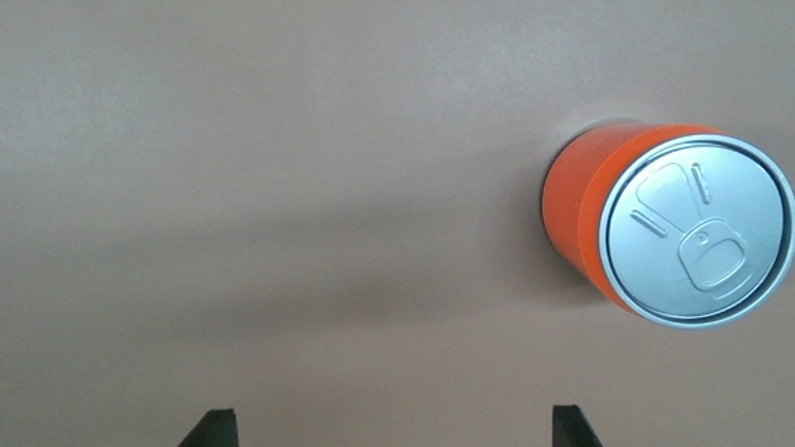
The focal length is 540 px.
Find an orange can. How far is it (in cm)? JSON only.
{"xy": [674, 217], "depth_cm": 43.6}
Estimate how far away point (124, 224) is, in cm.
65.2
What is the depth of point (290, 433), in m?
0.700
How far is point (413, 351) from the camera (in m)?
0.676
